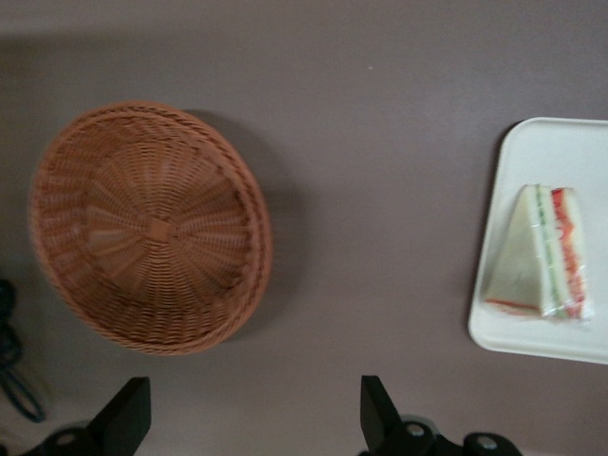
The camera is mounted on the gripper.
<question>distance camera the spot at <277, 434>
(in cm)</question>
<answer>51.8 cm</answer>
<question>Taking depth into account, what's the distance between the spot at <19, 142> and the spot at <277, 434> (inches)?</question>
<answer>20.5 in</answer>
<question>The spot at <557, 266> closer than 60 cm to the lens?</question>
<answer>yes</answer>
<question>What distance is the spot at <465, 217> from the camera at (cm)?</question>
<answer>41.8 cm</answer>
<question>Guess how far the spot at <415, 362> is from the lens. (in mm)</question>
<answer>465 mm</answer>
